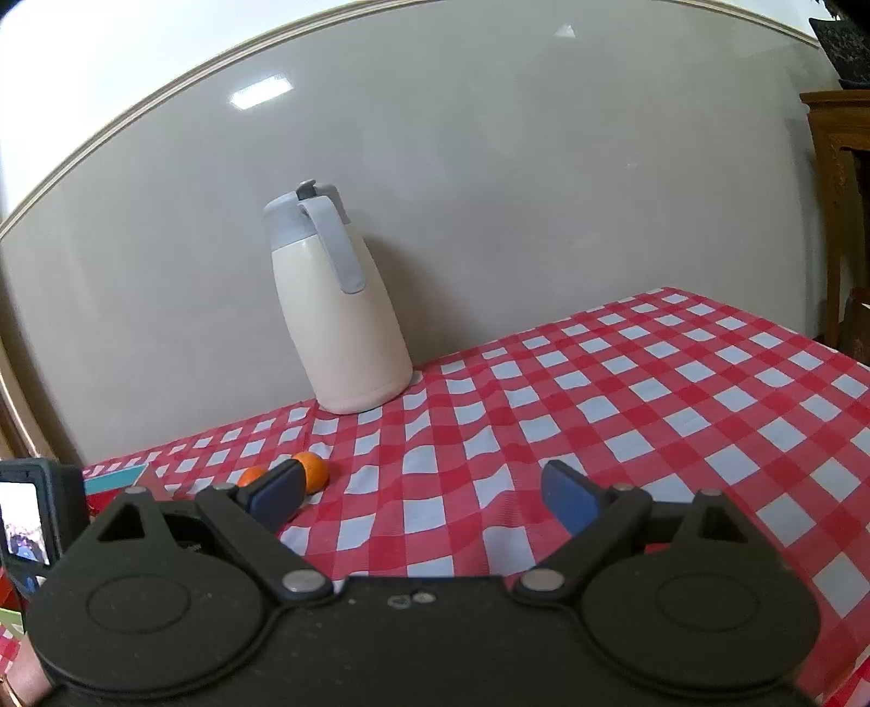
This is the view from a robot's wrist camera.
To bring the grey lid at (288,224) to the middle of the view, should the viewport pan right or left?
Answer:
left
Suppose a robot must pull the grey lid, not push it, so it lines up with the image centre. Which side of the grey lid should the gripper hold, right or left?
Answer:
right
